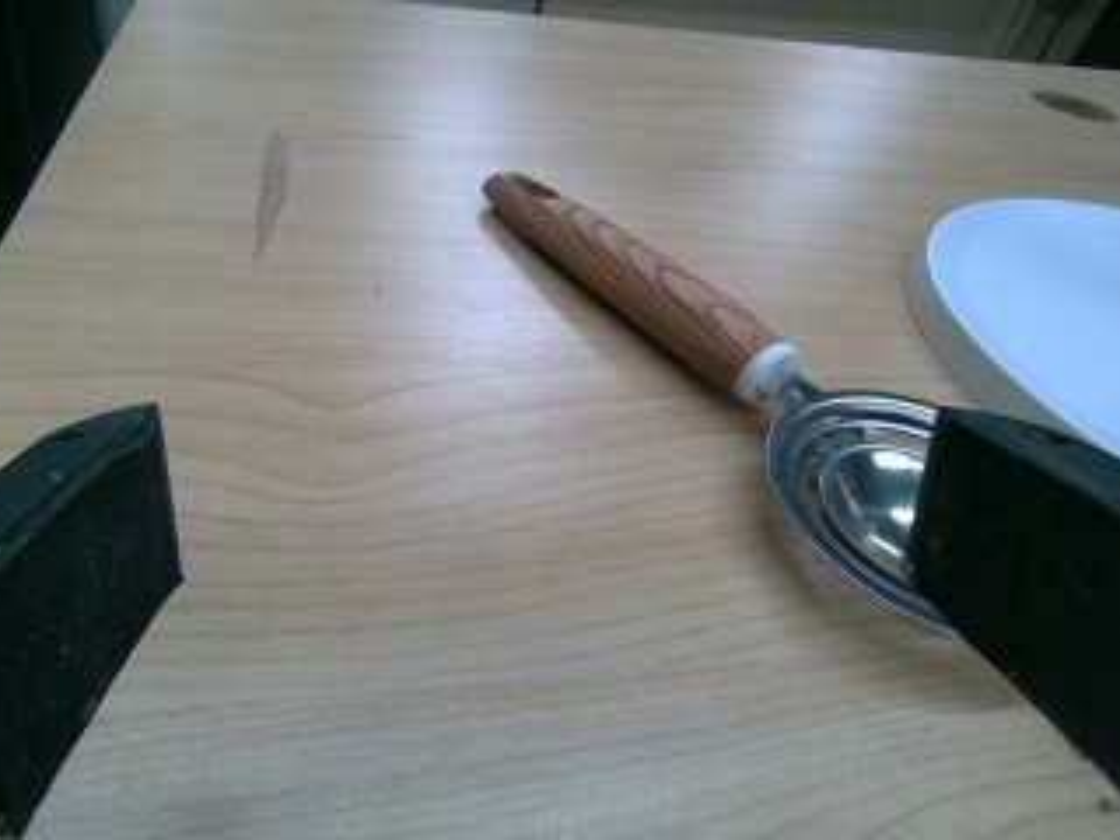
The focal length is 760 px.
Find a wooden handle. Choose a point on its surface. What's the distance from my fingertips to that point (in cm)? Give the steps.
Where the fingertips would meet: at (529, 433), depth ≈ 11.2 cm
Wooden handle: at (638, 281), depth ≈ 20.9 cm
Ahead = object depth - fingertip depth = 20.9 - 11.2 = 9.7 cm
Right of the fingertips ≈ 3.9 cm
Down from the fingertips ≈ -4.0 cm
Distance = √(ahead² + right² + down²) = √(9.7² + 3.9² + (-4.0)²) = 11.2 cm
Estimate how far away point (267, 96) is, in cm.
31.2
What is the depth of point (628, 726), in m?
0.130
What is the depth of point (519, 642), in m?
0.140
